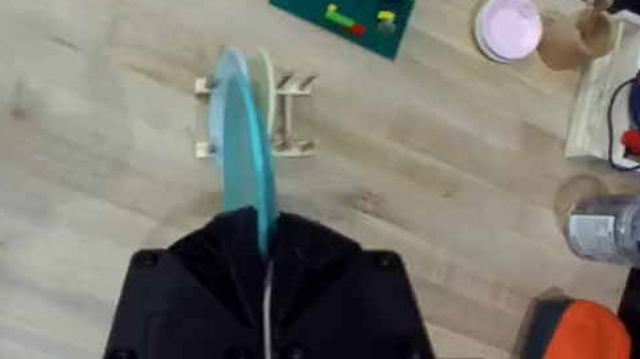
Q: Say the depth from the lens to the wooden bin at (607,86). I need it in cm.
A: 59.2 centimeters
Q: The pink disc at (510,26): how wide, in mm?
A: 80 millimeters
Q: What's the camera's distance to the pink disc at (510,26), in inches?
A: 23.0 inches
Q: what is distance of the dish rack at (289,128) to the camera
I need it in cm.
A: 52.9 centimeters
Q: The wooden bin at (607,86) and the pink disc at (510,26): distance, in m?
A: 0.144 meters
